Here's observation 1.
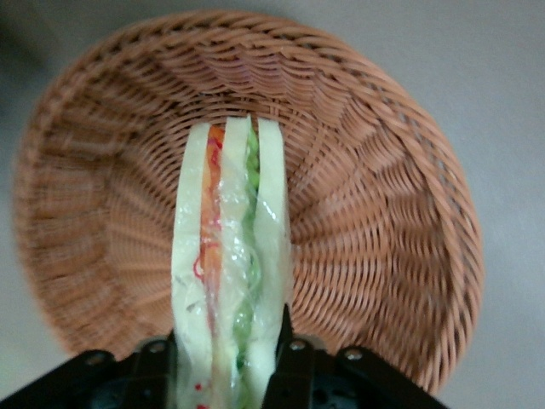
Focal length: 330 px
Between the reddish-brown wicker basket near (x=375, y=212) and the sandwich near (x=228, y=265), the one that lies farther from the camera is the reddish-brown wicker basket.
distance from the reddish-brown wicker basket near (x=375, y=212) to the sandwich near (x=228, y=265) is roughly 12.3cm
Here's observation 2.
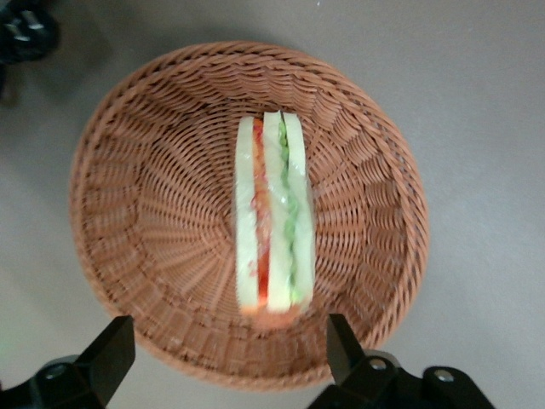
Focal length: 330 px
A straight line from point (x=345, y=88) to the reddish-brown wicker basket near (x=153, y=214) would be 20.3cm long.
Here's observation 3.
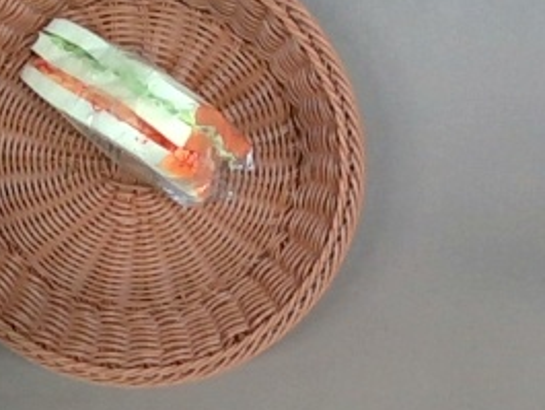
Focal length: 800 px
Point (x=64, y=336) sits 54.0cm from the camera.
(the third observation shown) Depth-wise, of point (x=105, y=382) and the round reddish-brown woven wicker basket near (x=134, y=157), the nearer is the round reddish-brown woven wicker basket near (x=134, y=157).
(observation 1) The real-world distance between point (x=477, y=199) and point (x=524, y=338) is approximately 11.0cm.
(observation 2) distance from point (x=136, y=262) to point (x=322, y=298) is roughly 18.1cm
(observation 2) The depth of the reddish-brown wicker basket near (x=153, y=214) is 31.0cm.
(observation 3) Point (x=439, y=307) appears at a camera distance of 60.7cm.
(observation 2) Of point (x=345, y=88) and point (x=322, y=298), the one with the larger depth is point (x=322, y=298).
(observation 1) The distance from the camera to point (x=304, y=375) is 9.3cm.
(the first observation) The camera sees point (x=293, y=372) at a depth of 9.6cm.
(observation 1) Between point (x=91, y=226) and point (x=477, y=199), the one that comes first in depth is point (x=477, y=199).
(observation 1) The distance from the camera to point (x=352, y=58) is 15.4cm.
